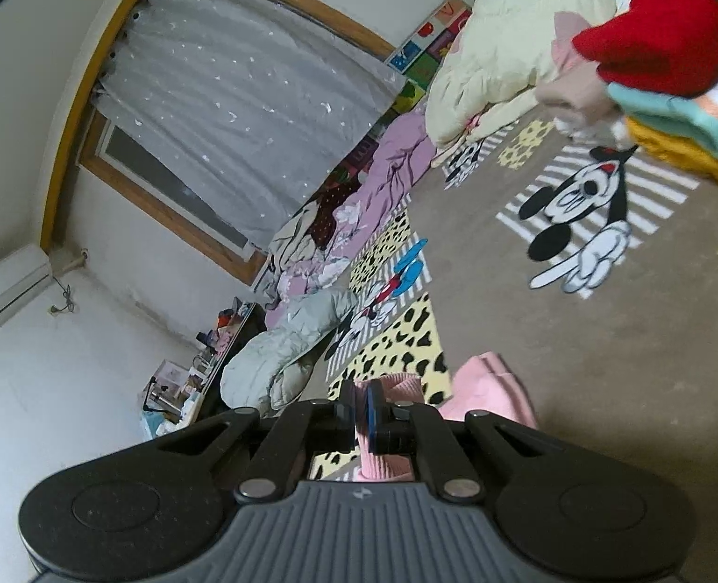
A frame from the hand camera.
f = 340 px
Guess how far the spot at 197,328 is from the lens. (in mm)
Roughly 2258 mm from the viewpoint.
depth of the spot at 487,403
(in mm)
Approximately 289 mm.
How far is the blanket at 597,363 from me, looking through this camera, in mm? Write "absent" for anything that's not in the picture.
Roughly 236 mm.
